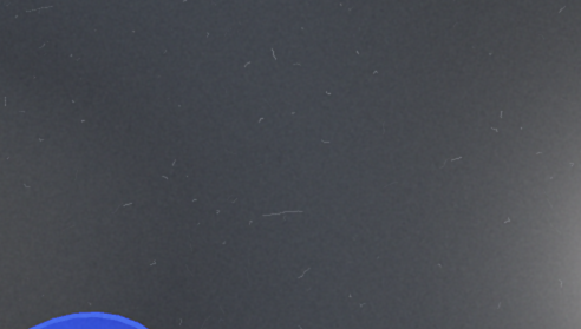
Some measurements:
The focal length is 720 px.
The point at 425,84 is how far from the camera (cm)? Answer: Looking through the camera, the point at 425,84 is about 52.2 cm away.
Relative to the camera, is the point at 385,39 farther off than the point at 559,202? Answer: Yes
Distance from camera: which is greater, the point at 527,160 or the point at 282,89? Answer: Of the point at 527,160 and the point at 282,89, the one sitting further away is the point at 282,89.
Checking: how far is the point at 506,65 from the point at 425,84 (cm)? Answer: Straight-line distance, the point at 506,65 to the point at 425,84: 5.9 cm.
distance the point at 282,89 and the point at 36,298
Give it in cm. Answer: Between the point at 282,89 and the point at 36,298, the distance is 23.7 cm.
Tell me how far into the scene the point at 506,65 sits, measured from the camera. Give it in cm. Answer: In this image, the depth of the point at 506,65 is roughly 50.9 cm.
